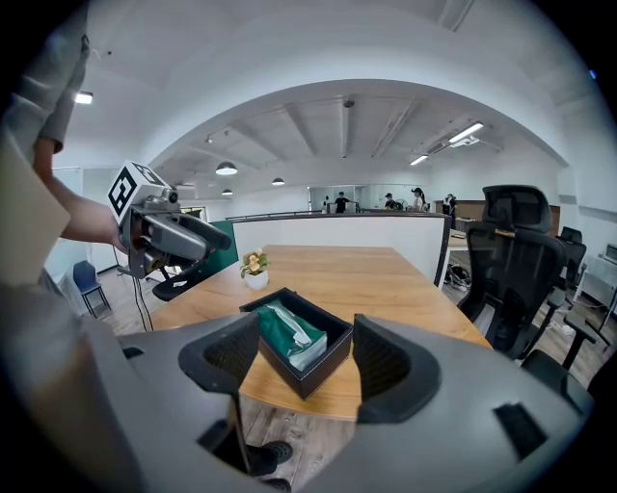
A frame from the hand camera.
Give the pixel coordinates of the pack. Write "none" for anything that's not in the picture. (x=287, y=331)
At which pixel can you see the box, and how far away, in centimetres? Write "none" for anything that's not in the picture. (x=298, y=348), 20.7 cm
